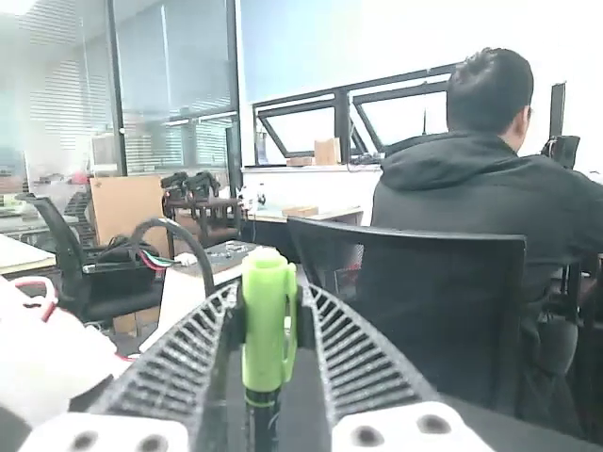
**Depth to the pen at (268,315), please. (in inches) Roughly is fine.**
5 in.

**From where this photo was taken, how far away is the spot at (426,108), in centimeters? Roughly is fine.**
209 cm.

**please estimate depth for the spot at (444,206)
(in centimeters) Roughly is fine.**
82 cm.

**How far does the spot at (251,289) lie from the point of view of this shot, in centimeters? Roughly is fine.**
13 cm.

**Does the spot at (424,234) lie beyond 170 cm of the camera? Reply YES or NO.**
NO.

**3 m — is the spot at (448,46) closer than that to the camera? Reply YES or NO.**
YES.

